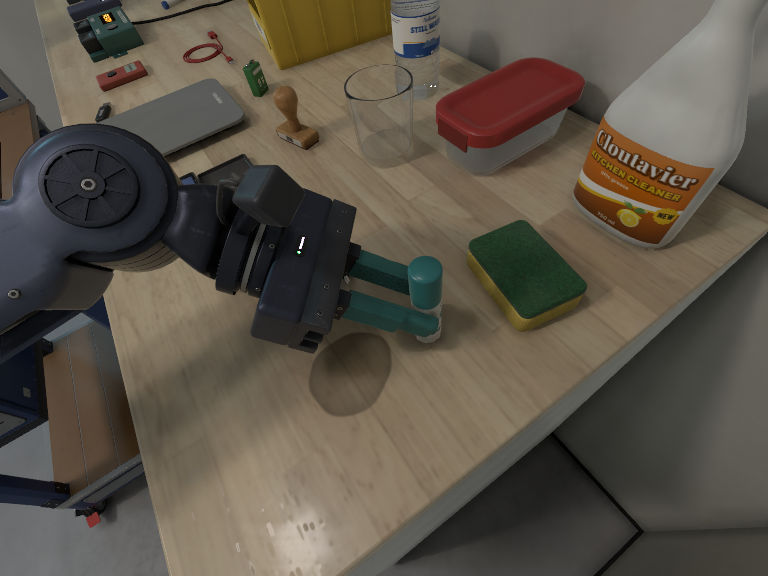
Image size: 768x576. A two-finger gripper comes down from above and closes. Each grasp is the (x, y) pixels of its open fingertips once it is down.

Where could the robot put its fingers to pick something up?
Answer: [[345, 125], [420, 114]]

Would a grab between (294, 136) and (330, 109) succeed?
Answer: No

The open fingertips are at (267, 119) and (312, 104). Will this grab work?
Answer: Yes

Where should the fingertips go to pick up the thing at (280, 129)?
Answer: [[275, 120], [300, 102]]

